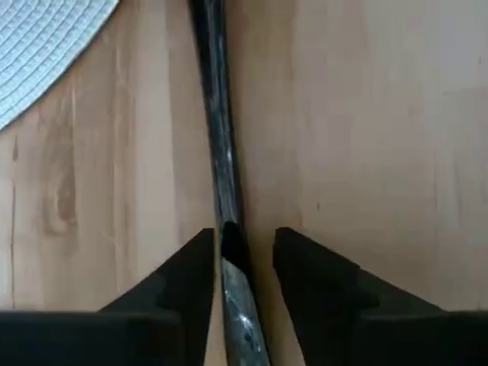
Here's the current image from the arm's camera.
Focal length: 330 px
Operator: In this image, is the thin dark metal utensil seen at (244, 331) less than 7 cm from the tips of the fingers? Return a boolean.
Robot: true
